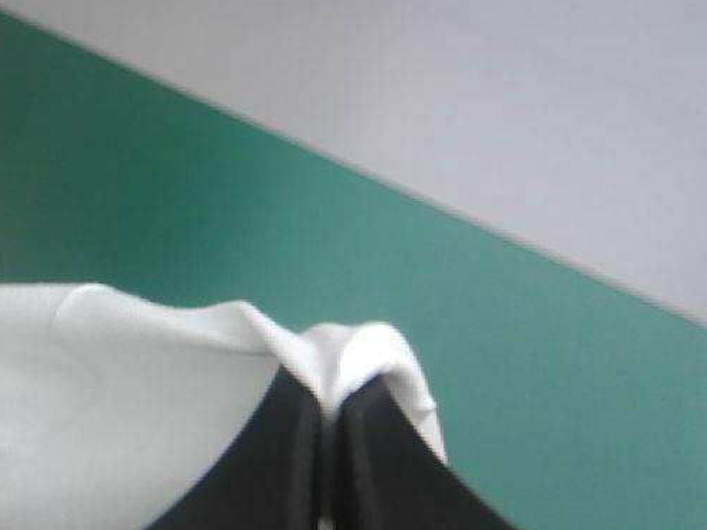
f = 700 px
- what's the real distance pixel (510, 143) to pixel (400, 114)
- 5.5 inches.
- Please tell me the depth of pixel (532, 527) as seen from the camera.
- 22.6 inches.
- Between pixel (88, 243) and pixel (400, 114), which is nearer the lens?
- Pixel (88, 243).
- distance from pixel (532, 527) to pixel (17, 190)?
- 20.9 inches.
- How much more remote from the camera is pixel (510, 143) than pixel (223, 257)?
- 8.4 inches.
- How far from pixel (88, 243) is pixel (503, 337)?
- 15.4 inches.
